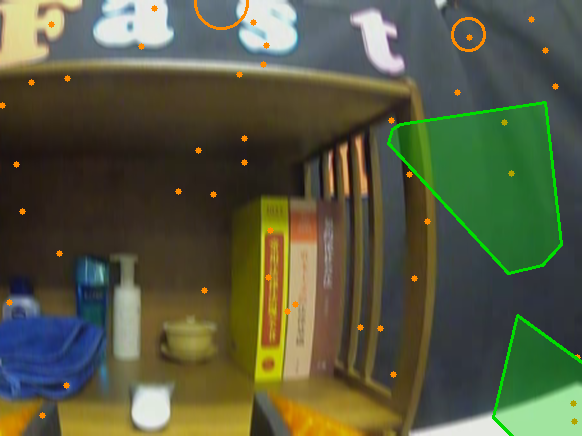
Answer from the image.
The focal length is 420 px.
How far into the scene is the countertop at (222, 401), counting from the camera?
0.428 m
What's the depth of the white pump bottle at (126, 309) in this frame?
0.593 m
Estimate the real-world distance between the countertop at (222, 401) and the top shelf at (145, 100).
0.397 m
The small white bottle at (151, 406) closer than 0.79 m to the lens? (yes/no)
Yes
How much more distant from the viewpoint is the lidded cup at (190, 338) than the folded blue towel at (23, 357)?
0.218 m
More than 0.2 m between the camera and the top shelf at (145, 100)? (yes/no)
Yes
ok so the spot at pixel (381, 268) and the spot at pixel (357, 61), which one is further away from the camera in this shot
The spot at pixel (357, 61)
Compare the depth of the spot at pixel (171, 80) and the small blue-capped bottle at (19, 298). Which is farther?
The small blue-capped bottle at (19, 298)
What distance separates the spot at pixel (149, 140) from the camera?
0.576 m
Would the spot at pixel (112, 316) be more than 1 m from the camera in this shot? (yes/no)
No
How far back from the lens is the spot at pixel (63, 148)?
0.566 m
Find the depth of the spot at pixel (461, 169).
1.294 m
